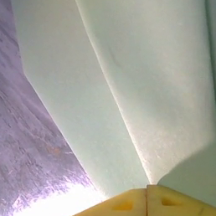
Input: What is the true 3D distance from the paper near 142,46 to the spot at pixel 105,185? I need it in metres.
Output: 0.057
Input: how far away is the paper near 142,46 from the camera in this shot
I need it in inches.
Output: 3.2
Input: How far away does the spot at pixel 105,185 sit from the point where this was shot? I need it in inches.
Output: 4.7
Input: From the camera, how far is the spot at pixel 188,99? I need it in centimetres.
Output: 7.6
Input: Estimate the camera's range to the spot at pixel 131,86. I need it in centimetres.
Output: 9.0
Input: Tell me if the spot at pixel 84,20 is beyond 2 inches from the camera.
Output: Yep.
